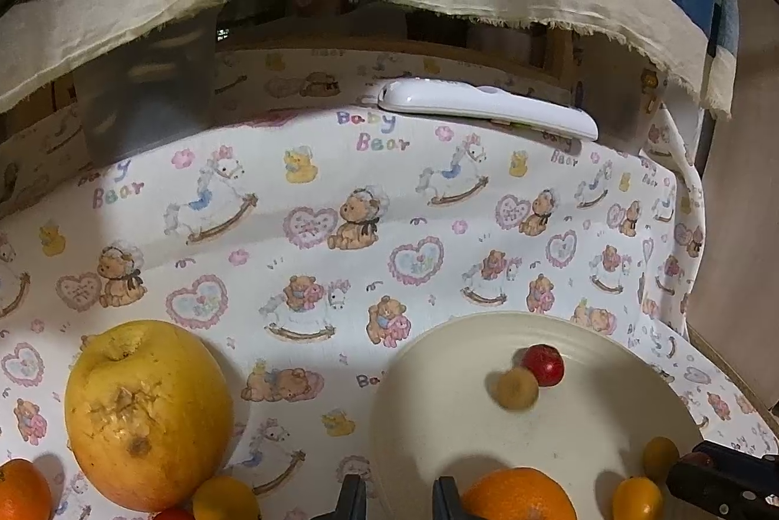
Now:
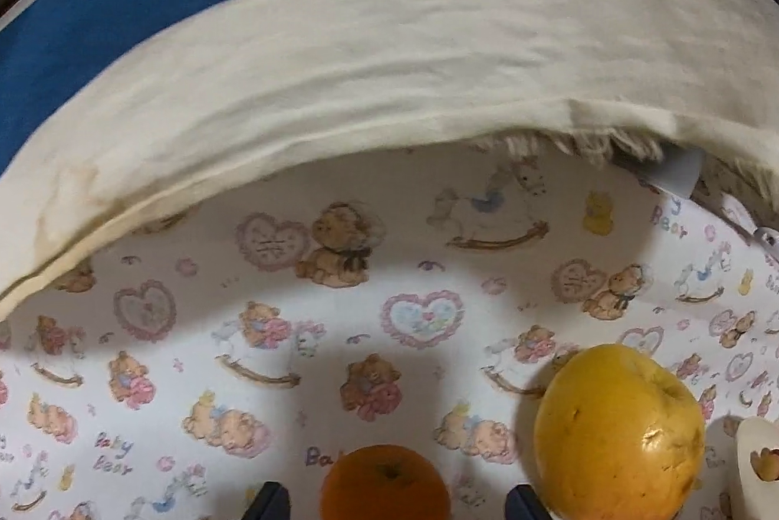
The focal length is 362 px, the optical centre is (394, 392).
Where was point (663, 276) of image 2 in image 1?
[148, 235]
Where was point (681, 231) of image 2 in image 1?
[134, 187]
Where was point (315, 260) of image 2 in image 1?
out of view
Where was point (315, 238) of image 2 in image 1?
out of view
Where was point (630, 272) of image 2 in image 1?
[111, 255]
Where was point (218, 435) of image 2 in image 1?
out of view
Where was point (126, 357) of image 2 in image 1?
out of view
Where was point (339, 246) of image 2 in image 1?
out of view
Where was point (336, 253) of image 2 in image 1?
out of view
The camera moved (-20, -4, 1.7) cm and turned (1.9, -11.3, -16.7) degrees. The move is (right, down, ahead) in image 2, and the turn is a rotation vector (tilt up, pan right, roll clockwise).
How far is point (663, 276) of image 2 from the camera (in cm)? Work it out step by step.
Match in image 1: (148, 235)
Lens distortion: too large to triangulate
Depth ≈ 13.9 cm
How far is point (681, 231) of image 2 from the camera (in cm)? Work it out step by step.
Match in image 1: (134, 187)
Lens distortion: too large to triangulate
Depth ≈ 11.9 cm
